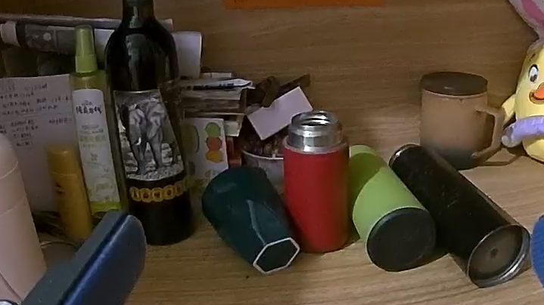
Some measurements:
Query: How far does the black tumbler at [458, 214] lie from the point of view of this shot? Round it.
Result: about 0.39 meters
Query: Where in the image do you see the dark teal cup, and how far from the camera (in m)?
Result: [250, 216], 0.40 meters
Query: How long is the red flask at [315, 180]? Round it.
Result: about 0.14 meters
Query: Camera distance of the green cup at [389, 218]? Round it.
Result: about 0.38 meters
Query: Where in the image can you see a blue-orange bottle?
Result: I can't spot any blue-orange bottle.
